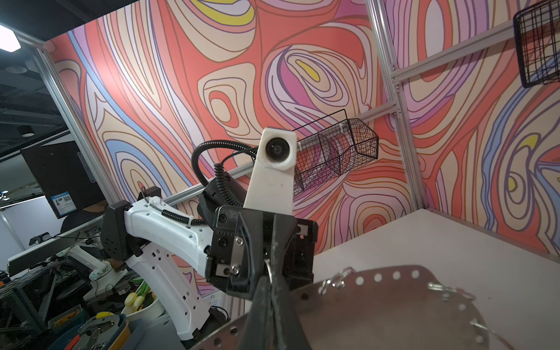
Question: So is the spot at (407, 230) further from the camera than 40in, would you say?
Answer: No.

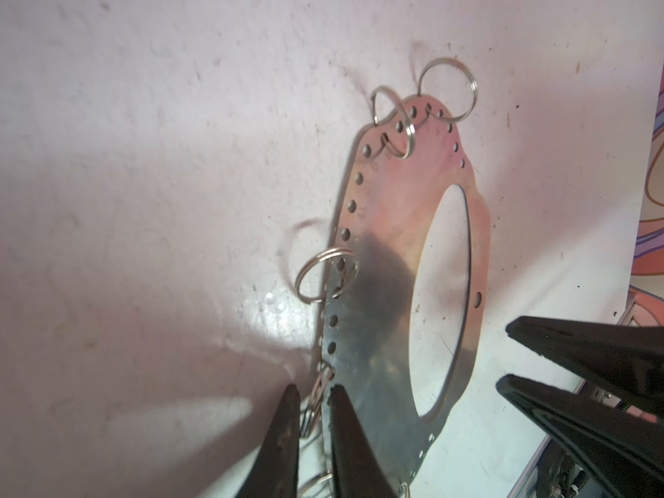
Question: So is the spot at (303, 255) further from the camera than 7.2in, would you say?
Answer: No.

